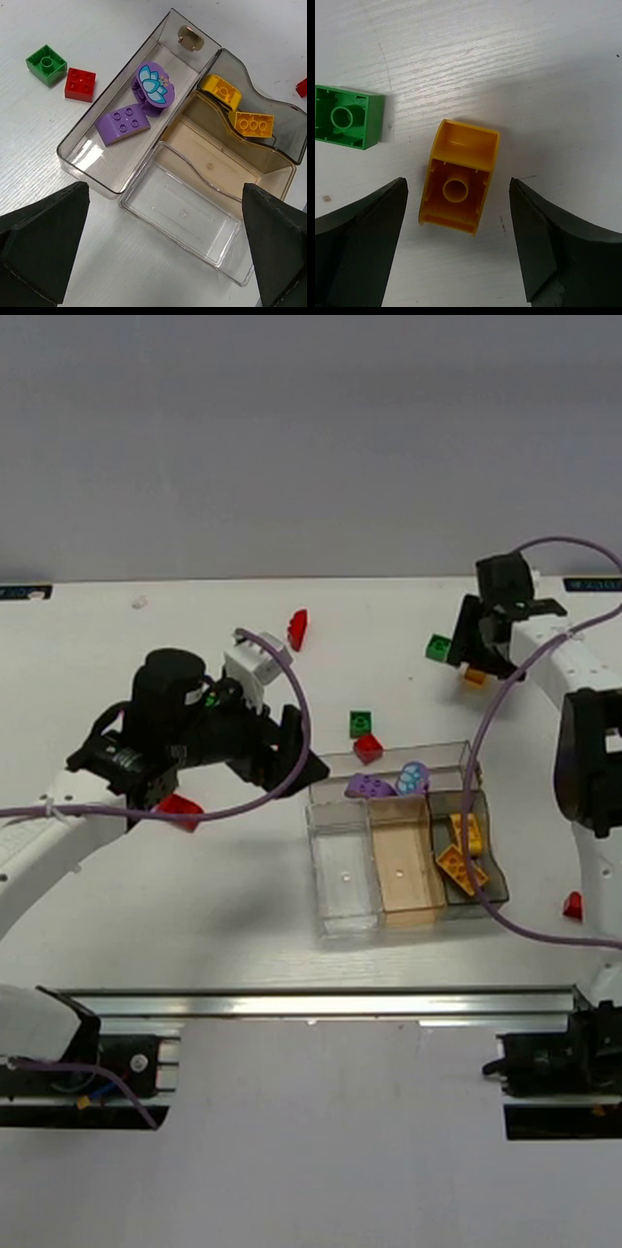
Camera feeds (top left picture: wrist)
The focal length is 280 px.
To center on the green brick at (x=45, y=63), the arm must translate left.
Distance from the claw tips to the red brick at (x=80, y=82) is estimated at 237 mm.
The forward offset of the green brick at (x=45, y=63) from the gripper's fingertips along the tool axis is 212 mm.
